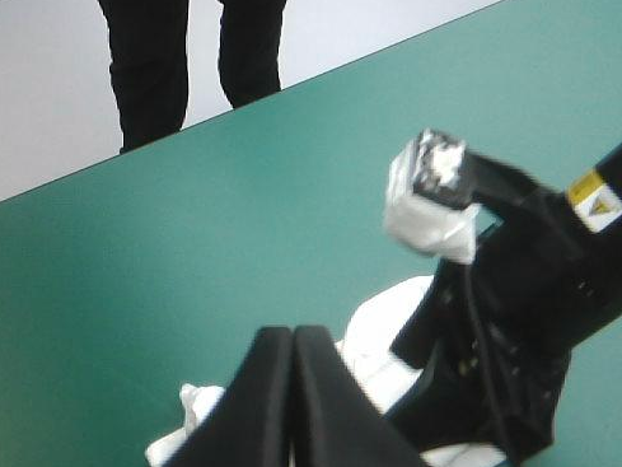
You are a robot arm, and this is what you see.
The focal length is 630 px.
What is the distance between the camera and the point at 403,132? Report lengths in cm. 64.3cm.
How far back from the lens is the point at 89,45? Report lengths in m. 1.962m.
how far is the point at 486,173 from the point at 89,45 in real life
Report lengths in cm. 190.7cm.
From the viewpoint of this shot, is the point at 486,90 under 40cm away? No.
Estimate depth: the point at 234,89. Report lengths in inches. 56.4in.
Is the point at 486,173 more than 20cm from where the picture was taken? Yes.
